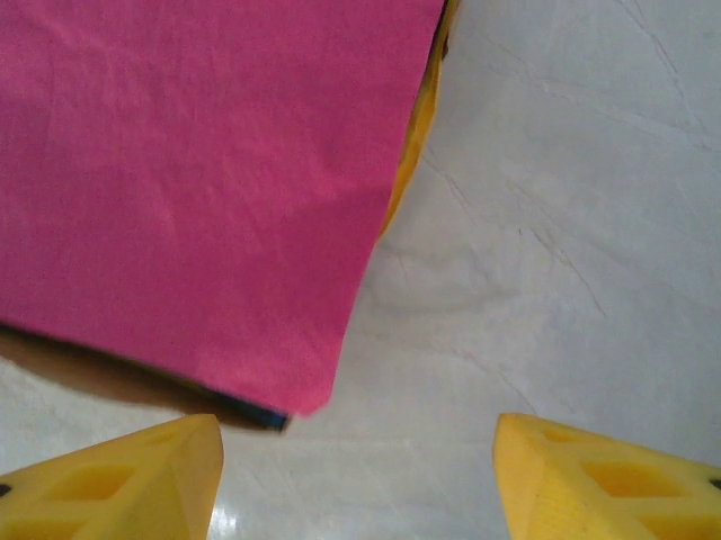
Question: How much greater is the camera distance to the point at (224, 480) than to the pink napkin seen at (192, 180)? Answer in inches. Digits only.
Answer: 2

Question: Which is at a greater distance from the camera, the point at (702, 241) or the point at (242, 188)?
Answer: point at (702, 241)

Question: In three-dimensional space, how far apart are the point at (257, 326) and the pink napkin seen at (192, 180)? Answer in inches. Digits only.
Answer: 2

Question: Measure the point at (194, 217) to the point at (154, 363), straight line. Answer in inches. Digits only.
Answer: 2

Question: The point at (224, 480) to the point at (542, 176), how far? Answer in inches. Digits only.
Answer: 8

Question: How far does the point at (702, 241) sit from the point at (242, 188)? Answer in inches. Digits only.
Answer: 8

Question: What's the camera depth reading for the point at (154, 363)? Answer in inches. Digits only.
Answer: 6

